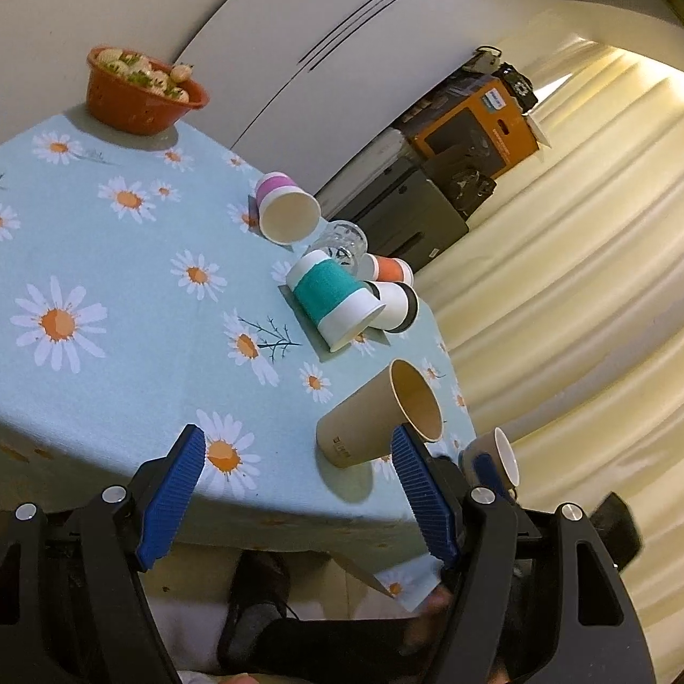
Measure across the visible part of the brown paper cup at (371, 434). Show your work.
Physical size ≈ 10.1 cm
Opposite edges: (334, 464), (430, 388)
Size in the image = √((430 − 334)² + (464 − 388)²) = 122 px
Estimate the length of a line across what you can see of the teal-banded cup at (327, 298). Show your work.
Physical size ≈ 6.0 cm
Opposite edges: (309, 317), (350, 275)
Size in the image = √((350 − 309)² + (317 − 275)²) = 59 px
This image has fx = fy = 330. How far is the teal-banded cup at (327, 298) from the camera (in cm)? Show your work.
Distance from the camera = focal length × physical size / size in the image = 330 × 6.0 / 59 = 33.6 cm
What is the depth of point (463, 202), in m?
1.185
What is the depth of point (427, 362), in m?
0.552
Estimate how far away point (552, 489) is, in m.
0.721
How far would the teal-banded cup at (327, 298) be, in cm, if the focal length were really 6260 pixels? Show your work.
Distance from the camera = focal length × physical size / size in the image = 6260 × 6.0 / 59 = 636.6 cm
